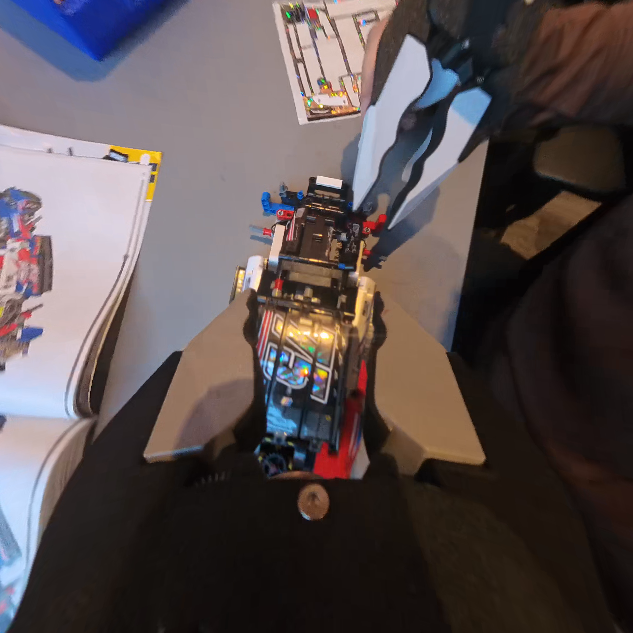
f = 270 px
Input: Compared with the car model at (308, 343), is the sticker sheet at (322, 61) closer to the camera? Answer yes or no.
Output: No.
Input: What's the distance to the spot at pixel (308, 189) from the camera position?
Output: 10.1 in.
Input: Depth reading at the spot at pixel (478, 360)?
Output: 12.8 in.
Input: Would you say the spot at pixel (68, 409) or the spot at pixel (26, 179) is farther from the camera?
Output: The spot at pixel (26, 179).
